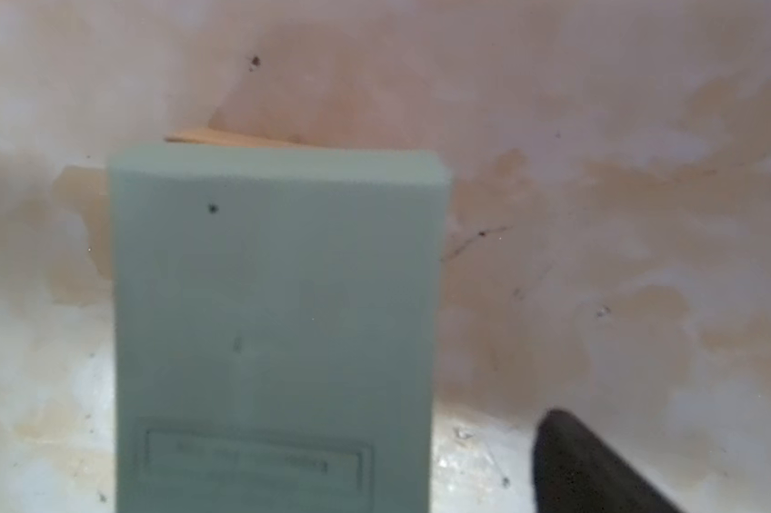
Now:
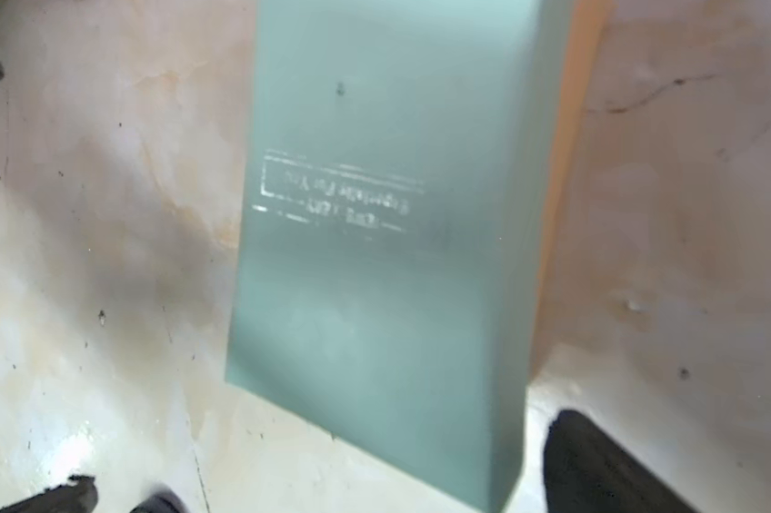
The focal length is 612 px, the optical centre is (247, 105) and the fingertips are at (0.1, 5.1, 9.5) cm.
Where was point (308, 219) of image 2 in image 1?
[211, 493]
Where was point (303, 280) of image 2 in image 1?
out of view
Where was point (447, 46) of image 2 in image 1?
[356, 293]
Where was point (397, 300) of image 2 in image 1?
out of view
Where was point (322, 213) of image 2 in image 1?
[228, 485]
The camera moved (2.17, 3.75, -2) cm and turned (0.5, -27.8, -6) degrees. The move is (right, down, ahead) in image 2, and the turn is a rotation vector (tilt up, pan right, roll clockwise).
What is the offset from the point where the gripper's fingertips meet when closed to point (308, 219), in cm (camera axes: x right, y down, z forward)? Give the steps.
In image 1: (211, 493)
Lens distortion: small
Without the rotation = (211, 493) rotated by (-0.5, 27.8, 6) degrees = (478, 542)
Parallax in y = 542 - 219 = 323 px
Pixels from centre = 542 - 105 = 437 px
Depth = (focal length · move down - pixels from centre · move ahead) / parallax = (612 · 3.75 - 437 · (-2)) / 323 = (2295 - (-874)) / 323 = 3169 / 323 = 9.8 cm
Right of the camera = (x - centre x) · depth / focal length = (308 - 247) · 9.8 / 612 = 1.0 cm
Down from the camera = (y - centre y) · depth / focal length = (219 - 105) · 9.8 / 612 = 1.8 cm
From the fingertips = (right, down, depth) - fingertips = (1.0, 1.8, 9.8) - (0.1, 5.1, 9.5) = (0.9, -3.3, 0.3) cm
Between the fingers? no
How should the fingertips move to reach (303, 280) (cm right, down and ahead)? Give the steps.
In image 1: out of view, so can't triangulate
Depth by eye ≈ 10.6 cm
Right of the camera ≈ 1.0 cm
Down from the camera ≈ 2.8 cm
From the fingertips = (right, down, depth) - fingertips = (1.0, 2.8, 10.6) - (0.1, 5.1, 9.5) = (0.9, -2.3, 1.1) cm
Between the fingers? no
